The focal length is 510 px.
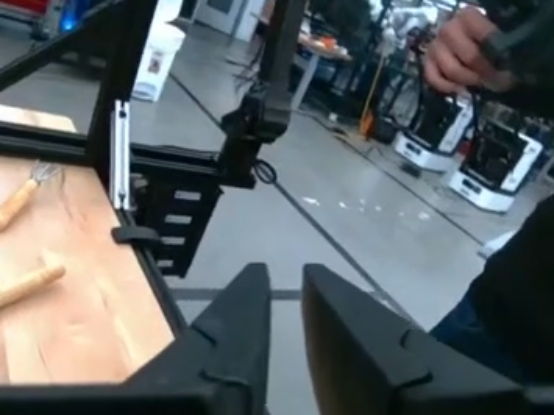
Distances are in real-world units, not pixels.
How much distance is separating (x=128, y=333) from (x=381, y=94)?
19.495 ft

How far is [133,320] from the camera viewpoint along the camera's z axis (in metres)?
0.47

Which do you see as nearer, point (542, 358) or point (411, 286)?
point (542, 358)

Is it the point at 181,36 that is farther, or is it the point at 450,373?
the point at 181,36

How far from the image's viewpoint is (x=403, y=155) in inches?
222.36

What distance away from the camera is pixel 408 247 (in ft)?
11.43

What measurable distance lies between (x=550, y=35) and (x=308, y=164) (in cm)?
378.7

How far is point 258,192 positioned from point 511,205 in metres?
3.10

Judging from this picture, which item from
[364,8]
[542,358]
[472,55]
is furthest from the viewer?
[364,8]

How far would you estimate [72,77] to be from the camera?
382.4 cm

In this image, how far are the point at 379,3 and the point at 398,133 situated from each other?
1.47 meters

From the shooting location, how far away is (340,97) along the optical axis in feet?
19.89

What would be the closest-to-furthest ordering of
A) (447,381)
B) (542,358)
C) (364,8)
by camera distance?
(447,381)
(542,358)
(364,8)

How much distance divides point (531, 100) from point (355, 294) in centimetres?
56.6

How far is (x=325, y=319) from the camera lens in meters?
0.09

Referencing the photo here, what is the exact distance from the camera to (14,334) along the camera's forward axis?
15.69 inches

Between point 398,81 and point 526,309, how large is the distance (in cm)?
565.2

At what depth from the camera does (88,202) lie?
630mm

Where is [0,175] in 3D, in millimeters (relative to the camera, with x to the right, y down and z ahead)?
(-342, -40, 600)

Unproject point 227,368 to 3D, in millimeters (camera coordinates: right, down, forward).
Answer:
(-6, 20, 63)

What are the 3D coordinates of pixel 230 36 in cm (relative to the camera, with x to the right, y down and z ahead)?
(-56.5, -202.7, 594.5)

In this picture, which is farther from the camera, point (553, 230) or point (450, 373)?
point (553, 230)

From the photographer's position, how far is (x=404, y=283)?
2939 millimetres
